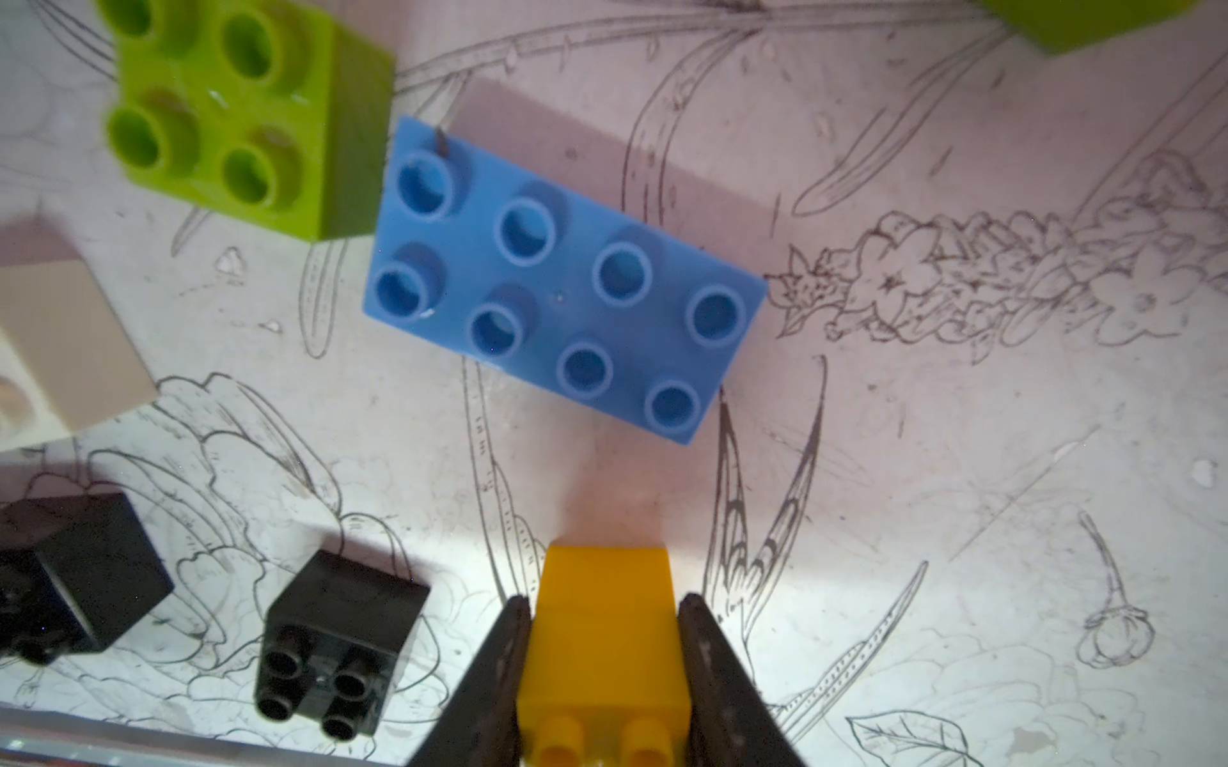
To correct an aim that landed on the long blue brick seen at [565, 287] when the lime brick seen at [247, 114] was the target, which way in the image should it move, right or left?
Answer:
Left.
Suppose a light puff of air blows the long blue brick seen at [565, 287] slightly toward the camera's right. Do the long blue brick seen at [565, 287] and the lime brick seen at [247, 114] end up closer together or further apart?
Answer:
Further apart.
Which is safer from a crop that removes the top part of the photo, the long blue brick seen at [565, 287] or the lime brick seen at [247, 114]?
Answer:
The long blue brick.
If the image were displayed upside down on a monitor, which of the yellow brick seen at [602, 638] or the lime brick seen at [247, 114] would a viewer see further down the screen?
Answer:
The lime brick.
